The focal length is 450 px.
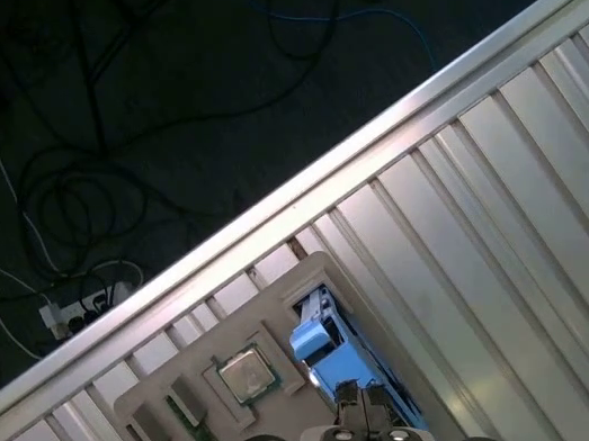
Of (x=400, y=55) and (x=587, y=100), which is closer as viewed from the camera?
(x=587, y=100)

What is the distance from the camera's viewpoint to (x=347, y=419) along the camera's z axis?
0.130 m

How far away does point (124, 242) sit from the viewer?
3.869ft

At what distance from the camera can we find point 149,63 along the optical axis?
1173mm

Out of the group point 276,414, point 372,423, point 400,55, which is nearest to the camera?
point 372,423

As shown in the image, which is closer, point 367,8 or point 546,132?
point 546,132

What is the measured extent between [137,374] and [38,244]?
100.5 cm

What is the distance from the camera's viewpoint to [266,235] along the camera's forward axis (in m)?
0.351

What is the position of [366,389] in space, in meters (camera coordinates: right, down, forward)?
(0.025, 0.060, 0.153)

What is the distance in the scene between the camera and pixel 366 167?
1.145 ft

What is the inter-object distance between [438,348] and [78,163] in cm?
110.2

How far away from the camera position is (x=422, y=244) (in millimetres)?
347

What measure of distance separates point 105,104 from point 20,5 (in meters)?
0.328

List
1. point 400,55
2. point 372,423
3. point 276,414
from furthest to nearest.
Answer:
1. point 400,55
2. point 276,414
3. point 372,423

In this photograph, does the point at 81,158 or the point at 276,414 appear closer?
the point at 276,414

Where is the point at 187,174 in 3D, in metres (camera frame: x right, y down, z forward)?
(-0.273, -0.116, 1.169)

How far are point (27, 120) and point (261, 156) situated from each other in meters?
0.611

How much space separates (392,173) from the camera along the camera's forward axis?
347 mm

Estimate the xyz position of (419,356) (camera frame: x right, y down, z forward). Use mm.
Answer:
(99, 108, 344)

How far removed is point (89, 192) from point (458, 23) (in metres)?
1.059

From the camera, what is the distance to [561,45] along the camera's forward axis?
13.51 inches

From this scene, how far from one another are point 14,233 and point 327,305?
1207mm

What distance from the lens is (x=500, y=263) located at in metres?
0.343
